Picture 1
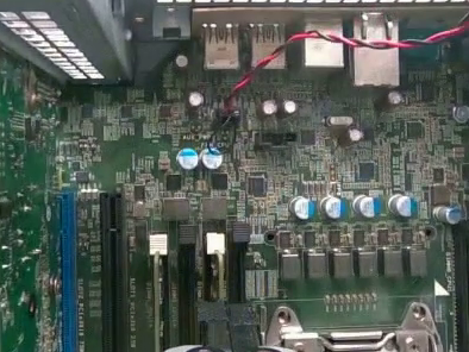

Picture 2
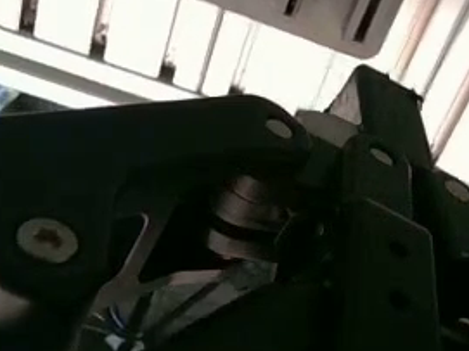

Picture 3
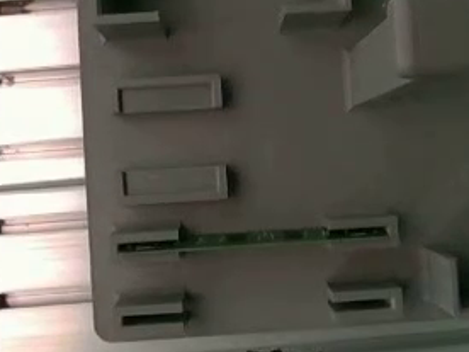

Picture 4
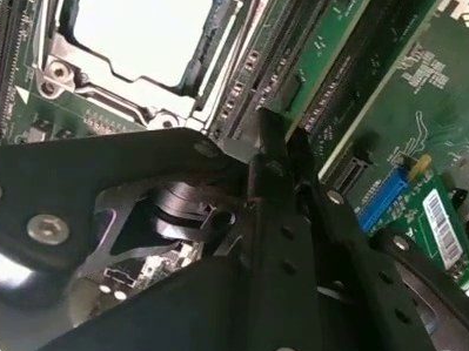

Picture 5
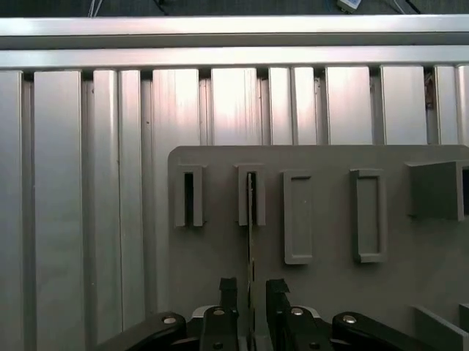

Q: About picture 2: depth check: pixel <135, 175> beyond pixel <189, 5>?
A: No
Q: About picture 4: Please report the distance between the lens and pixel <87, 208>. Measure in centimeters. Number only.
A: 8.2
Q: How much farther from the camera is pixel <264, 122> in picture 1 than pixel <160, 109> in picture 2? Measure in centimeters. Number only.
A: 8.6
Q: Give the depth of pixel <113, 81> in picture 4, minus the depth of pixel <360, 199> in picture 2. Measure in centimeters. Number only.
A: 7.8
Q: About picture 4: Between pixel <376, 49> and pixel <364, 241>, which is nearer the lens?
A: pixel <364, 241>
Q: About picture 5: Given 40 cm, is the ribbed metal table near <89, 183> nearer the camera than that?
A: Yes
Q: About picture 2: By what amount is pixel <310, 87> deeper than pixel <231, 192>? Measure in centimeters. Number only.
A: 27.0
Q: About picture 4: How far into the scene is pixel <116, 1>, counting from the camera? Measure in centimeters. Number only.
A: 16.1
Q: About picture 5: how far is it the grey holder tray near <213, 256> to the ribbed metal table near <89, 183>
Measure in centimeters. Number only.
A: 9.7
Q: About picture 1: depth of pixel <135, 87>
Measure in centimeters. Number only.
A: 18.8
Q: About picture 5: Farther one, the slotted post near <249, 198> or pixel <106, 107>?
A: pixel <106, 107>
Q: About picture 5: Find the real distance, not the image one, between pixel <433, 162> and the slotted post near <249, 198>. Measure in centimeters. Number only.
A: 12.9
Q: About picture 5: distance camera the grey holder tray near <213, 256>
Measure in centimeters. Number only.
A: 18.7
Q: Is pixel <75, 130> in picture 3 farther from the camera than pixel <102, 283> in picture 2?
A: Yes
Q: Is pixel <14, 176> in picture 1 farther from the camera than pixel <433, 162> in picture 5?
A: No
